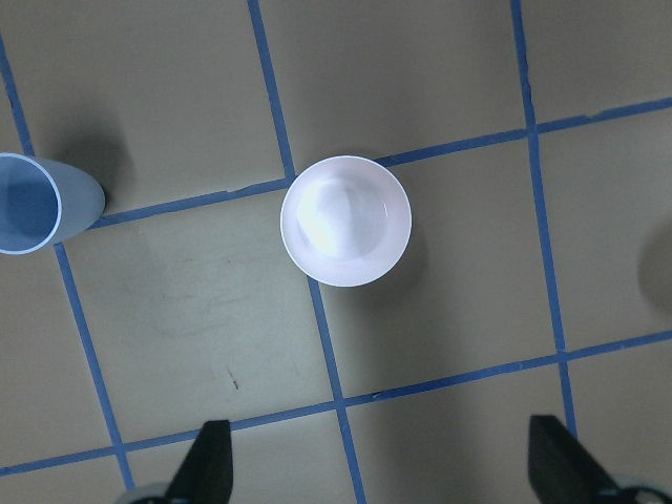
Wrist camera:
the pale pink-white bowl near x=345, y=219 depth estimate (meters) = 0.485
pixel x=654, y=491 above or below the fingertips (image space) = below
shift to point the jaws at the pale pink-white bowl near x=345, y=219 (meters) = 0.008 left / 0.054 up
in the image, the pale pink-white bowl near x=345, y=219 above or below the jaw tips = above
